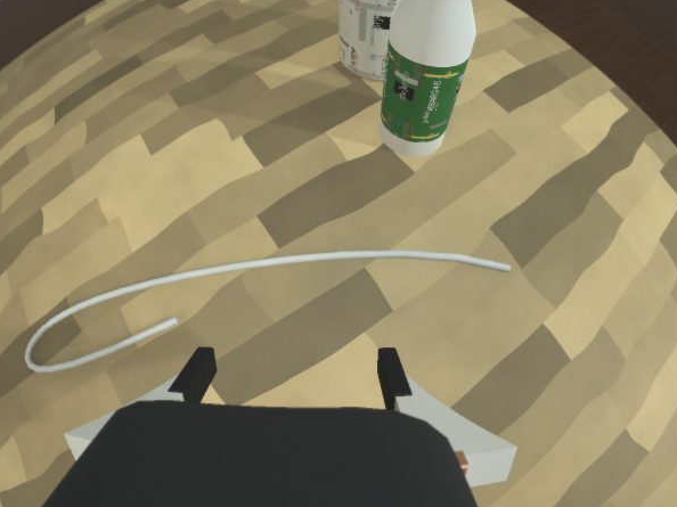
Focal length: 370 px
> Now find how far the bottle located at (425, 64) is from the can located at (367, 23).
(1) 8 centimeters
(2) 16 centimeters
1
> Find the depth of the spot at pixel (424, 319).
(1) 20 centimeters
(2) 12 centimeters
1
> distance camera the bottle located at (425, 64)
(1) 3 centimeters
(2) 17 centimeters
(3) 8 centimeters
2
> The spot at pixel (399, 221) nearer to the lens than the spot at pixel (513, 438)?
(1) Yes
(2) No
2
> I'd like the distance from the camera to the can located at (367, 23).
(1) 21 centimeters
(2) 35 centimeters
1
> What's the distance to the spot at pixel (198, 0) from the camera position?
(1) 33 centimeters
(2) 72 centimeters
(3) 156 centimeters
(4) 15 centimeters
1
